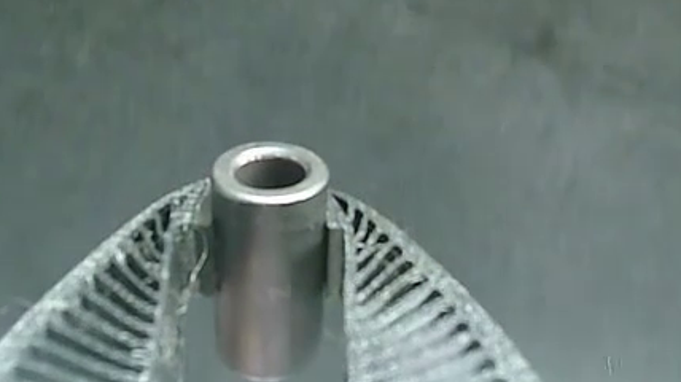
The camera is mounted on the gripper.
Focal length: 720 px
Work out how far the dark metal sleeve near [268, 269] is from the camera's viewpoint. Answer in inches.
4.7 in
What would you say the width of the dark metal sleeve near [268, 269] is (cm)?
2.0 cm
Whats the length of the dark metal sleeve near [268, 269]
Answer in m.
0.042 m
